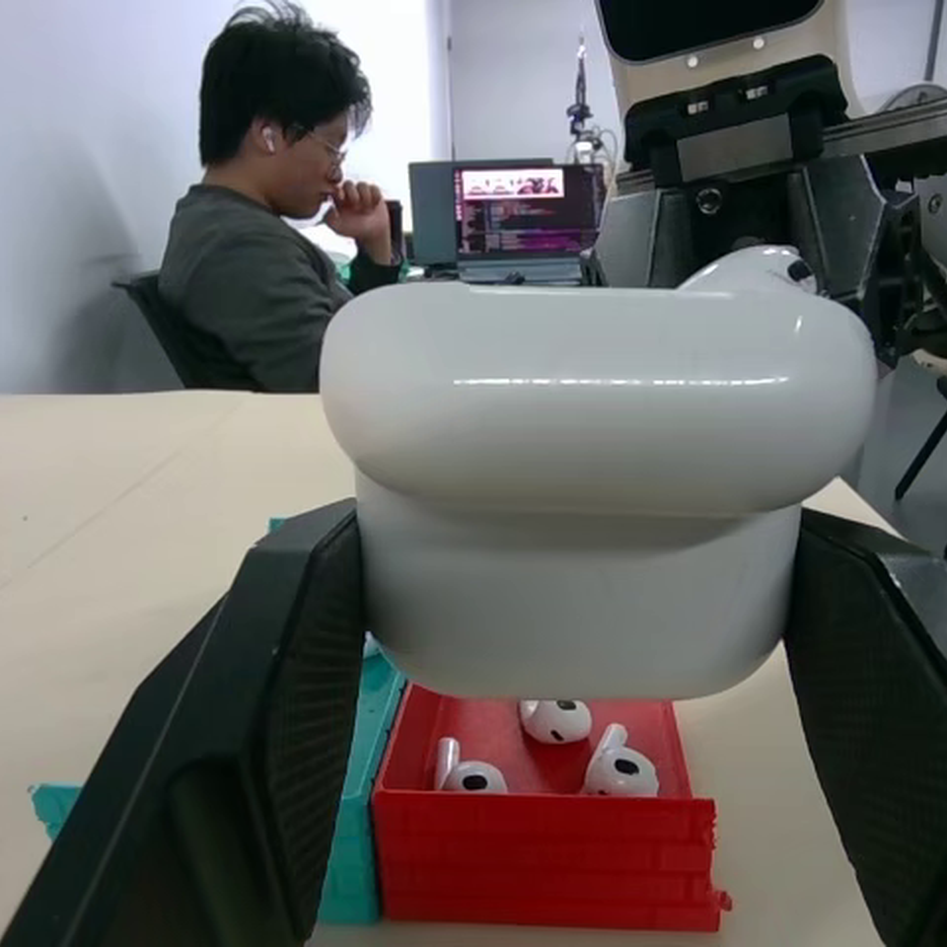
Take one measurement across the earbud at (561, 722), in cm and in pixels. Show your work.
Actual size ~ 2.1 cm
Opposite edges: (521, 722), (590, 722)
Size in pixels = 590 - 521 = 69 px
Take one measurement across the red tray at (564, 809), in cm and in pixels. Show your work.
Actual size ~ 7.4 cm
Opposite edges: (373, 802), (712, 815)
Size in pixels = sqrt((712 - 373)**2 + (815 - 802)**2) = 339 px
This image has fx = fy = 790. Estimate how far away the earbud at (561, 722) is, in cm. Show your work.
Distance from the camera = focal length * actual size / size in pixels = 790 * 2.1 / 69 = 24.0 cm
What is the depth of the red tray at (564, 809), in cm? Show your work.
Distance from the camera = focal length * actual size / size in pixels = 790 * 7.4 / 339 = 17.2 cm
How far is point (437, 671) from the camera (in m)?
0.092
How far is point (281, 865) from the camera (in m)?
0.066
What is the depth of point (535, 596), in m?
0.087
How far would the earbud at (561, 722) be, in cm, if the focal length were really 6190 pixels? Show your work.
Distance from the camera = focal length * actual size / size in pixels = 6190 * 2.1 / 69 = 188.4 cm
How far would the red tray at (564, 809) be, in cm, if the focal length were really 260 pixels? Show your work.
Distance from the camera = focal length * actual size / size in pixels = 260 * 7.4 / 339 = 5.7 cm
